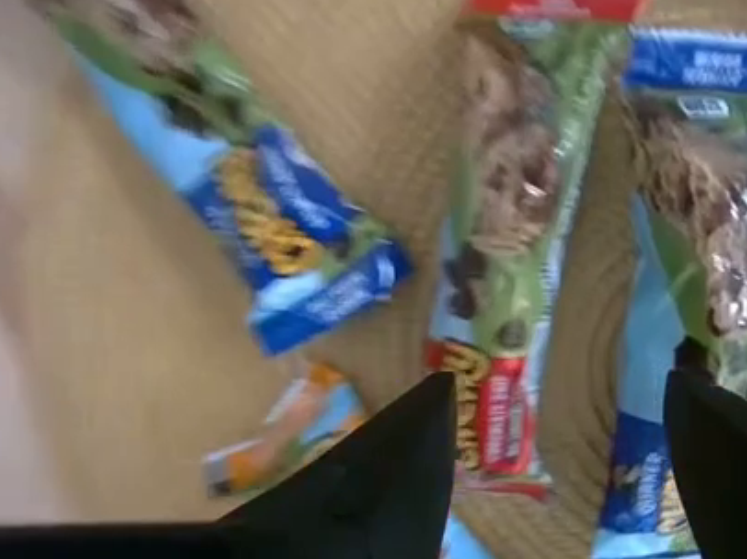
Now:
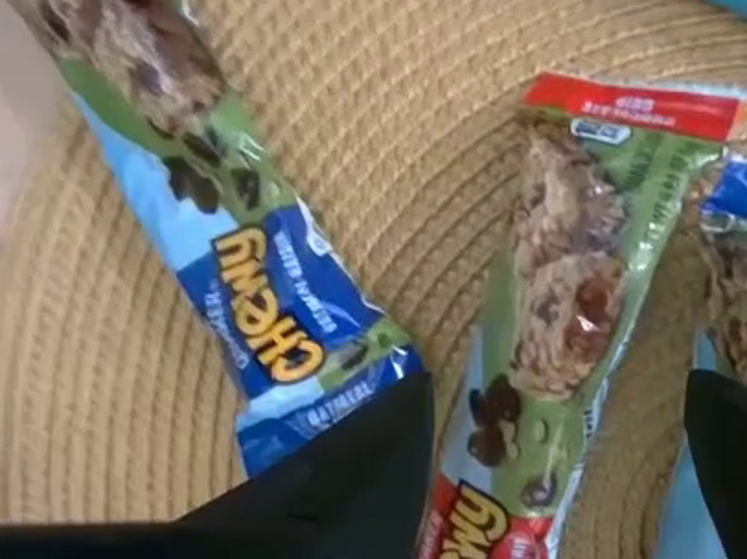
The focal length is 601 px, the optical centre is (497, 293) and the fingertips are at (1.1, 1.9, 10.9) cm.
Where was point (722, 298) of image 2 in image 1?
[644, 157]
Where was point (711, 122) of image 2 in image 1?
[620, 8]
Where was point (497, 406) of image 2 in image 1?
[466, 268]
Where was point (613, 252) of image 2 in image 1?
[547, 126]
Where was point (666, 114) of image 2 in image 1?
[582, 6]
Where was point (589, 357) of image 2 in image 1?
[538, 218]
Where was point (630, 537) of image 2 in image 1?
[595, 363]
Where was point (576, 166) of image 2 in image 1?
[510, 59]
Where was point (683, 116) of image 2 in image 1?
[596, 6]
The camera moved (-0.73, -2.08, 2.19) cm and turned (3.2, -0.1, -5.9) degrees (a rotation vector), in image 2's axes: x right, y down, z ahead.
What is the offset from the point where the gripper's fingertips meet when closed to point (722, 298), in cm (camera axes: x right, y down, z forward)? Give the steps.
In image 1: (644, 157)
Lens distortion: small
With the camera's turn undone = (644, 157) rotated by (-3.2, 0.1, 5.9) degrees = (655, 207)
Shift in y = 207 - 298 = -91 px
Pixels from centre = 207 - 293 = -86 px
Depth = (focal length * move down - pixels from centre * move ahead) / shift = (601 * (-2.08) - (-86) * 2.19) / (-91) = (-1250.08 - (-188.34)) / (-91) = -1061.74 / (-91) = 11.7 cm
Right of the camera = (x - centre x) * depth / focal length = (722 - 497) * 11.7 / 601 = 4.4 cm
Down from the camera = (y - centre y) * depth / focal length = (298 - 293) * 11.7 / 601 = 0.1 cm
Offset = (right, down, depth) - fingertips = (4.4, 0.1, 11.7) - (1.1, 1.9, 10.9) = (3.3, -1.8, 0.8) cm
Would the fingertips close on that exact spot? maybe
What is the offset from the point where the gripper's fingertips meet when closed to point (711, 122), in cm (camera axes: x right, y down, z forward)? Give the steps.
In image 1: (620, 8)
Lens distortion: small
With the camera's turn undone = (620, 8) rotated by (-3.2, 0.1, 5.9) degrees = (644, 62)
Shift in x = 644 - 711 = -67 px
Pixels from centre = 644 - 497 = 147 px
Depth = (focal length * move right - pixels from centre * move ahead) / shift = (601 * (-0.73) - 147 * 2.19) / (-67) = (-438.73 - 321.93) / (-67) = -760.66 / (-67) = 11.4 cm
Right of the camera = (x - centre x) * depth / focal length = (711 - 497) * 11.4 / 601 = 4.1 cm
Down from the camera = (y - centre y) * depth / focal length = (122 - 293) * 11.4 / 601 = -3.2 cm
Offset = (right, down, depth) - fingertips = (4.1, -3.2, 11.4) - (1.1, 1.9, 10.9) = (3.0, -5.1, 0.5) cm
Would the fingertips close on that exact spot? no
